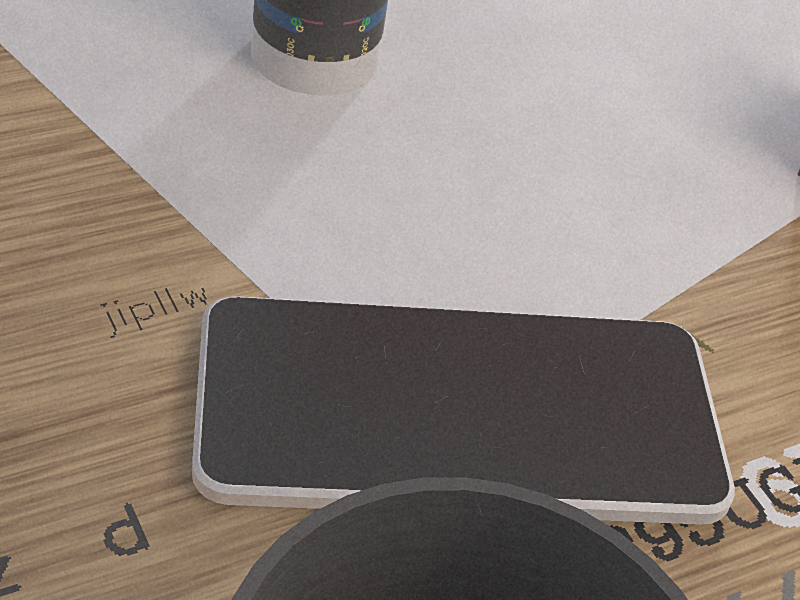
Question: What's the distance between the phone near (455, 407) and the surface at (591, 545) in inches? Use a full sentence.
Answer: As the crow flies, the phone near (455, 407) to the surface at (591, 545) is 6 in.

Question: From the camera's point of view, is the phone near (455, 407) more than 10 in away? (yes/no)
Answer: yes

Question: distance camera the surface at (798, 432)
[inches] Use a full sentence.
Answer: Judging by eye, the surface at (798, 432) is 17 in from the camera.

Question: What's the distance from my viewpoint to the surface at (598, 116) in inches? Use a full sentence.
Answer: Looking through the camera, the surface at (598, 116) is about 21 in away.

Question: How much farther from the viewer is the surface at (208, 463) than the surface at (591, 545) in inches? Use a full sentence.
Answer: The front-to-back separation from the surface at (591, 545) back to the surface at (208, 463) is 5 in.

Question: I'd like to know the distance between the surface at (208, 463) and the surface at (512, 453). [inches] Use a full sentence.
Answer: From the surface at (208, 463) to the surface at (512, 453) it is 3 in.

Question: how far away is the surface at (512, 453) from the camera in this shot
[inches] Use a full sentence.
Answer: The surface at (512, 453) is at a depth of 16 in.

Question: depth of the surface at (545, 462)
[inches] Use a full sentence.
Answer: The surface at (545, 462) sits 16 in from the camera.

